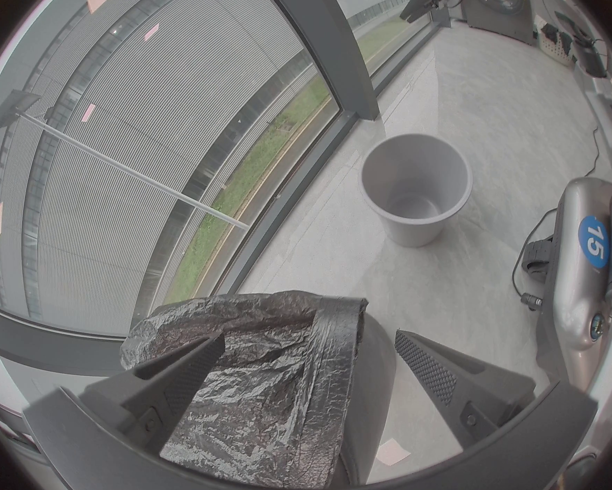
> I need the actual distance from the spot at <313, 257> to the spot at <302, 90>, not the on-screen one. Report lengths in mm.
645
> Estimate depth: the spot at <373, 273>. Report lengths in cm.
51.8
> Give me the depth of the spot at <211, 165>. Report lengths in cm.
52.4
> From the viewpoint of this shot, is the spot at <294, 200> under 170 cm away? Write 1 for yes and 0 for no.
1
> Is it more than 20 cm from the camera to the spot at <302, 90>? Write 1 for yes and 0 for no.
1
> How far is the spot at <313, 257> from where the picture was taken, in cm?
63.7
